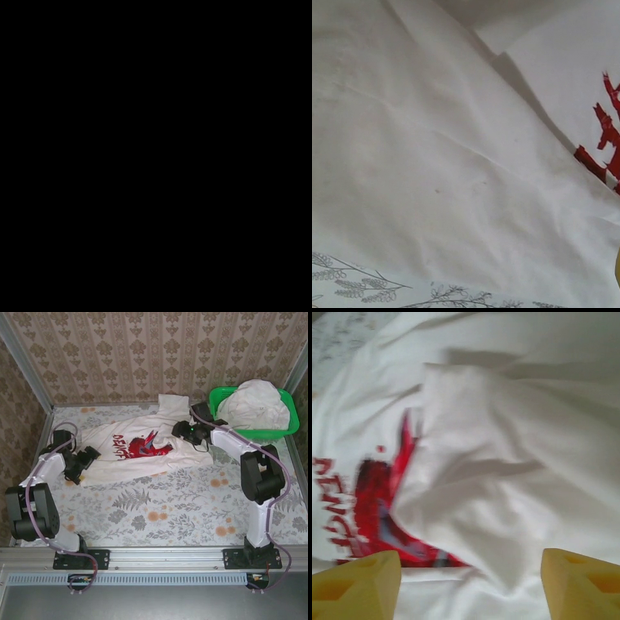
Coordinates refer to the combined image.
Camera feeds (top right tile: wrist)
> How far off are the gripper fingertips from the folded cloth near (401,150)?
That's about 6.6 cm.
